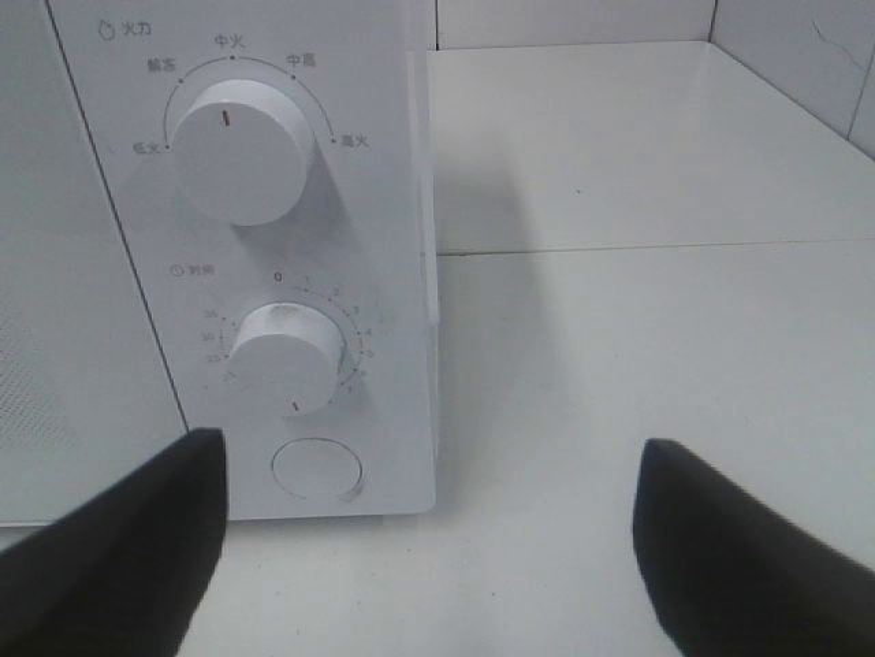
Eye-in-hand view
A grasp on the button at (317, 470) requires a jaw opening of about 3.6 cm.
The camera sees the button at (317, 470) at a depth of 27.3 cm.
